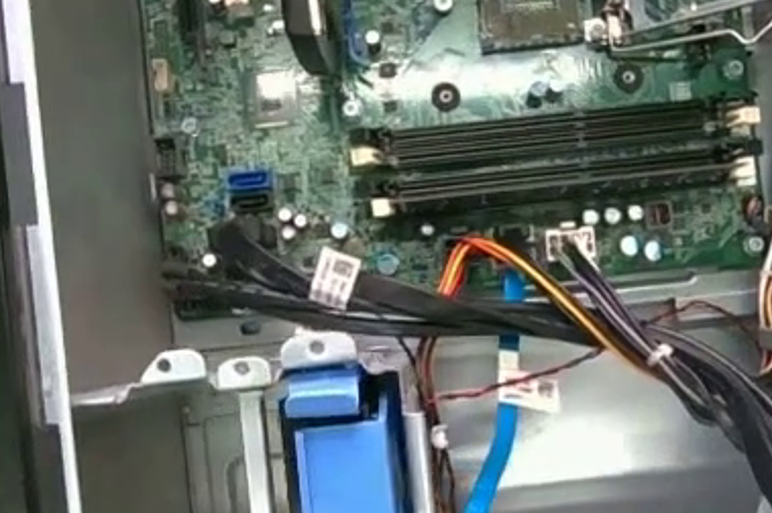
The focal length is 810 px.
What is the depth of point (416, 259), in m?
0.33
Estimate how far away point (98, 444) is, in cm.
24.6
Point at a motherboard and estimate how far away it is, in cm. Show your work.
Position in the image: (434, 29)
Edge pixels: (147, 48), (748, 48)
Size in the image = 748 - 147 = 601 px
True size ~ 24.6 cm
Depth = focal length * true size / size in the image = 810 * 24.6 / 601 = 33.2 cm
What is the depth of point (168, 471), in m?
0.31
